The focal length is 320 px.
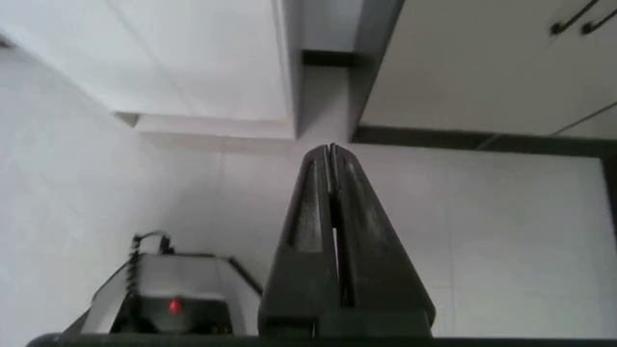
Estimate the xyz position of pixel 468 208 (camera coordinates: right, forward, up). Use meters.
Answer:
(0.556, 1.060, -0.129)

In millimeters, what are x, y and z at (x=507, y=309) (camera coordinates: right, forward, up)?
(662, 1008, -456)

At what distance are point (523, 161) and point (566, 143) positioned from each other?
13.6 cm

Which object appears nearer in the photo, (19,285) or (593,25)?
(593,25)

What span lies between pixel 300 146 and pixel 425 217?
0.49 metres

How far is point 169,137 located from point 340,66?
0.68 metres

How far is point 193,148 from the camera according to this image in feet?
3.59

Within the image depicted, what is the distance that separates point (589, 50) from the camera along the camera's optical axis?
2.007 ft

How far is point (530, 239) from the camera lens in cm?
105.3

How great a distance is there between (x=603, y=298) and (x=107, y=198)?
1.69 meters

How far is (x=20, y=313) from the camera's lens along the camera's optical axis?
980 millimetres

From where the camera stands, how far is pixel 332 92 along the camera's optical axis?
1.15 meters

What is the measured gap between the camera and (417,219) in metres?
1.05

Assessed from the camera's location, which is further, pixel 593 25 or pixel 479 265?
pixel 479 265

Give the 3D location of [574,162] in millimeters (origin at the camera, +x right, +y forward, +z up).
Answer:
(971, 1112, 30)

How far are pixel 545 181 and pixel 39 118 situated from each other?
183.0 cm

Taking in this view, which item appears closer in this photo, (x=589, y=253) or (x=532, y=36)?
(x=532, y=36)

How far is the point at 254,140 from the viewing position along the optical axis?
43.21 inches

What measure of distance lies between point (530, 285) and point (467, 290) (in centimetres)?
22.2

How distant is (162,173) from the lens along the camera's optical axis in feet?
3.53

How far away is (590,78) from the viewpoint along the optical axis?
0.71 m
